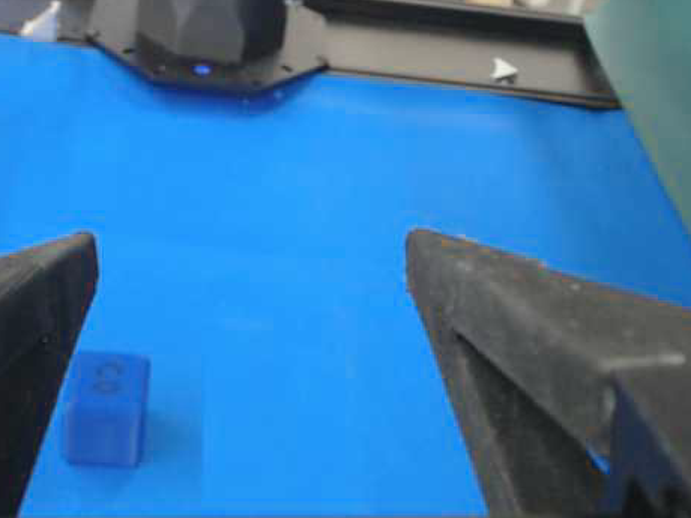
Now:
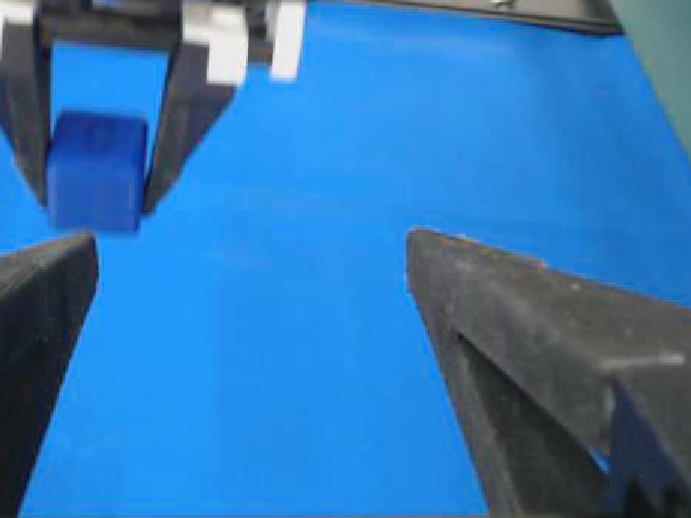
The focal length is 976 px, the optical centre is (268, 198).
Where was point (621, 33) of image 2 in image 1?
[619, 108]
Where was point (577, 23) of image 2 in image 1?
[576, 98]
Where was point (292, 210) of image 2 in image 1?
[299, 277]
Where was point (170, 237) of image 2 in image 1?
[180, 303]
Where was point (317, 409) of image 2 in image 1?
[324, 472]
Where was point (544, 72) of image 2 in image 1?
[544, 145]
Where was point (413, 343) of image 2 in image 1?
[418, 408]
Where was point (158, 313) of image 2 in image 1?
[168, 376]
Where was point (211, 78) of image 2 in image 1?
moved
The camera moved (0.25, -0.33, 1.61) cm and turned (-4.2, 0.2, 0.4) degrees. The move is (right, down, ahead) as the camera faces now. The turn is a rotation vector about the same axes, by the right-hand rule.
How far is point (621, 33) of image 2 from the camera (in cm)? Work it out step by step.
Same point in image 1: (619, 108)
Lens distortion: small
Corrected for the turn = (619, 108) rotated by (4.2, -0.2, -0.4) degrees = (618, 33)
Disparity in x = 618 - 621 = -3 px, too small to triangulate
Estimated depth ≈ 81.2 cm
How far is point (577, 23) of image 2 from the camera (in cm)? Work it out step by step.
Same point in image 1: (576, 98)
Lens distortion: small
Corrected for the turn = (576, 98) rotated by (4.2, -0.2, -0.4) degrees = (574, 23)
Disparity in x = 574 - 577 = -3 px, too small to triangulate
Estimated depth ≈ 80.1 cm
